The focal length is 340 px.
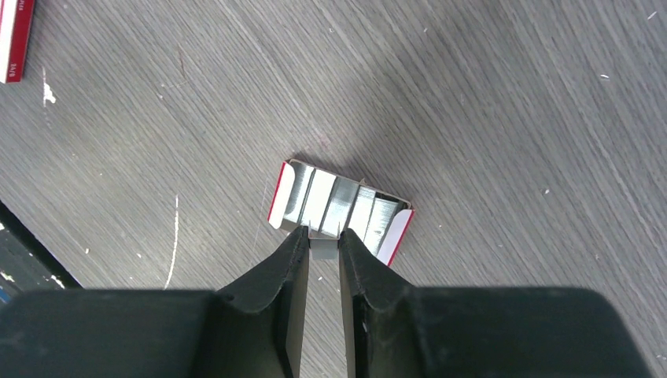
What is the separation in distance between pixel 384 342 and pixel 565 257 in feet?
0.550

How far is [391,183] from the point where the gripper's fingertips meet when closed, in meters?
0.051

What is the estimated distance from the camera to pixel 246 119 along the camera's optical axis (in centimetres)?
18.1

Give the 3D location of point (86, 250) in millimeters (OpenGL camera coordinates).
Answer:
(-174, -41, -241)

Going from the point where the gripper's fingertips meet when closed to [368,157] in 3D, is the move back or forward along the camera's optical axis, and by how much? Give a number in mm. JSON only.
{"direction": "forward", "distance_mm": 26}

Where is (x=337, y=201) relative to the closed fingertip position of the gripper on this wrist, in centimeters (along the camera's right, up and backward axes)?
(0.7, 1.3, -3.7)

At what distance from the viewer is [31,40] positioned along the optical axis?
190 millimetres

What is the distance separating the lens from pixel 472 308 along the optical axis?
3.3 cm

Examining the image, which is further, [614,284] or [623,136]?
[614,284]

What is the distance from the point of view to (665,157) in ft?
0.487

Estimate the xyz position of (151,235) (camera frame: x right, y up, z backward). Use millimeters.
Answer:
(-118, -28, -224)

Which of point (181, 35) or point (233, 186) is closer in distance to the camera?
point (181, 35)

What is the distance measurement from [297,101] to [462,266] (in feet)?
0.411

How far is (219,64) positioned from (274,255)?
0.115 meters

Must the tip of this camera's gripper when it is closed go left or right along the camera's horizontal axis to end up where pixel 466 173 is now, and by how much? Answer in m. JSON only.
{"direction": "right", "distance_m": 0.071}

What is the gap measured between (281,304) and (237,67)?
13.8 cm

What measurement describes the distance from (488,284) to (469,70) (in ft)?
0.375

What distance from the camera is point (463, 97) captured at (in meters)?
0.156

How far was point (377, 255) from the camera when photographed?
184mm

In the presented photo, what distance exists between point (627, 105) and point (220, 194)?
8.03 inches

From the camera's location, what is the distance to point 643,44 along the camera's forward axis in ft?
0.446

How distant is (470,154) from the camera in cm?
16.5

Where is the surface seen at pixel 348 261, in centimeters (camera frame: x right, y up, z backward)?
(0.6, -2.1, -10.2)

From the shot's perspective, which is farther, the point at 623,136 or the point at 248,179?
the point at 248,179

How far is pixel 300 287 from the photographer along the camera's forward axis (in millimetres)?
103
